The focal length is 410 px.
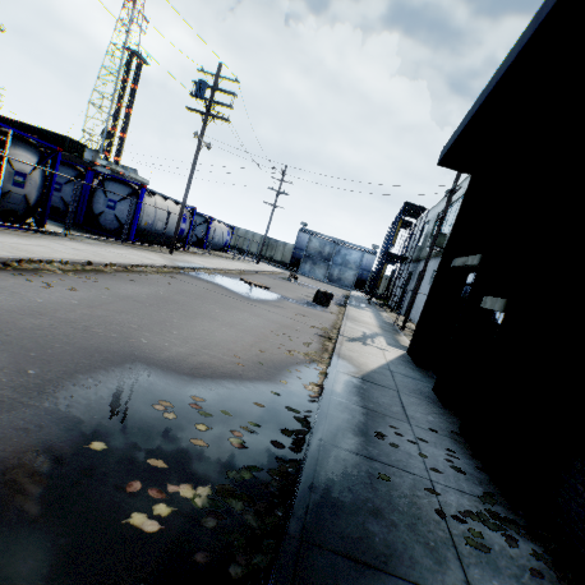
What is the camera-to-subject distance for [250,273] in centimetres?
2957

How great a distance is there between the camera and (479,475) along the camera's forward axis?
511 cm

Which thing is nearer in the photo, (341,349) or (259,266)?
(341,349)

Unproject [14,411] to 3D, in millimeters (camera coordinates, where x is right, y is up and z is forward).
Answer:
(-2597, -1132, 3835)

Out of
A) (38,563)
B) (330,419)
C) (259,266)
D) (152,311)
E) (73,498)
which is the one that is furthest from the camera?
(259,266)

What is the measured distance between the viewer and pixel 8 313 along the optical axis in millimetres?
6411

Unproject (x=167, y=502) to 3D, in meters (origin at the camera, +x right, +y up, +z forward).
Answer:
(-1.00, -1.70, 3.19)

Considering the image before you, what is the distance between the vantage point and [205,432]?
4514 mm

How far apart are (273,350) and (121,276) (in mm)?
6030

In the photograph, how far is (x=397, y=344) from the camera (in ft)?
50.5

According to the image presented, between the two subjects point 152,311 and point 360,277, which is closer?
point 152,311

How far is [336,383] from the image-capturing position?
7.36 metres

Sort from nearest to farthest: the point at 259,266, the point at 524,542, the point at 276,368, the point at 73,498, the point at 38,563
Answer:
the point at 38,563 → the point at 73,498 → the point at 524,542 → the point at 276,368 → the point at 259,266

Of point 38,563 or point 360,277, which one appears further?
point 360,277

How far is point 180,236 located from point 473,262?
21.4m

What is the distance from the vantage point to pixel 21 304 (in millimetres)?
7027

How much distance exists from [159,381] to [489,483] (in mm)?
4546

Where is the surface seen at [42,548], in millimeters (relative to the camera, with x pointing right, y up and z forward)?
(-1540, -1587, 2454)

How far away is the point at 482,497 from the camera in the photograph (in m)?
4.47

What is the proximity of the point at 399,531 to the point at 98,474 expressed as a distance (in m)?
2.57

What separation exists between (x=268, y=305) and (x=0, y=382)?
39.8ft

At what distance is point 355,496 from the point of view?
147 inches

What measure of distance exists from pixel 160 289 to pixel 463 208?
31.9 feet
